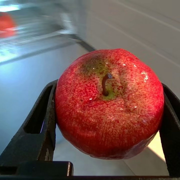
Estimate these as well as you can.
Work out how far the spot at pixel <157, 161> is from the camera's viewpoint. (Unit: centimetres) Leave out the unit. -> 111.7
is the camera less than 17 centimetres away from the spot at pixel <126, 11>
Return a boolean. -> False
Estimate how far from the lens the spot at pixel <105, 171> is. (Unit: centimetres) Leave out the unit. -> 105.8
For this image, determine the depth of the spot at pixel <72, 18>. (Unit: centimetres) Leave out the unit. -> 52.4
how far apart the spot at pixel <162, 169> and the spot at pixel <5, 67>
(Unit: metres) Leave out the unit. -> 1.119
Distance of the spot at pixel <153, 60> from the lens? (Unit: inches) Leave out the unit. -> 12.7
